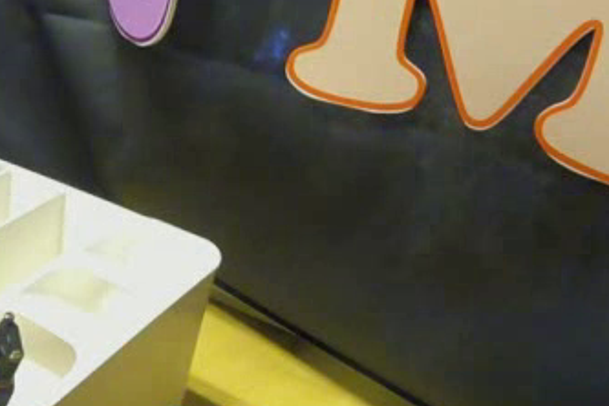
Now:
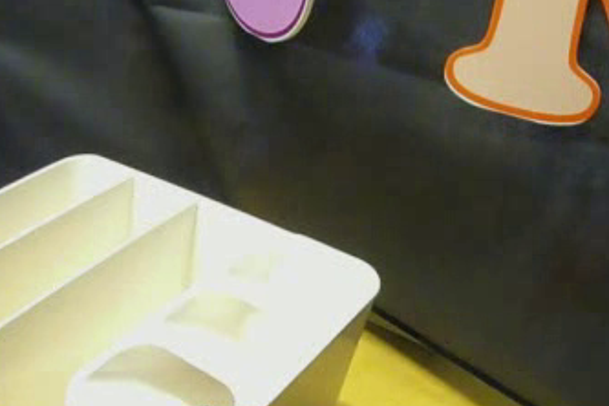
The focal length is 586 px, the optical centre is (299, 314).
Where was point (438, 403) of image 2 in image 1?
[291, 377]
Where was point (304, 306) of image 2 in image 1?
[155, 283]
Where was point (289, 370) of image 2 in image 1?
[127, 333]
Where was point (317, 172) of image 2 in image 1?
[178, 165]
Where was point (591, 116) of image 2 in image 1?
[417, 103]
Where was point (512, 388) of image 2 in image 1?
[365, 364]
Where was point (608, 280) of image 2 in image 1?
[443, 257]
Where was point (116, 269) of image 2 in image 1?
out of view
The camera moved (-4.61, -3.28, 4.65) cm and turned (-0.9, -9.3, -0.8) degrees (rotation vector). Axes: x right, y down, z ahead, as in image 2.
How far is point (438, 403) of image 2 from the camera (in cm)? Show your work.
Match in image 1: (291, 377)
Lens distortion: too large to triangulate
Depth by eye ≈ 60.1 cm
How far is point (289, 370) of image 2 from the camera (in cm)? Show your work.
Match in image 1: (127, 333)
Lens distortion: too large to triangulate
Depth by eye ≈ 33.8 cm
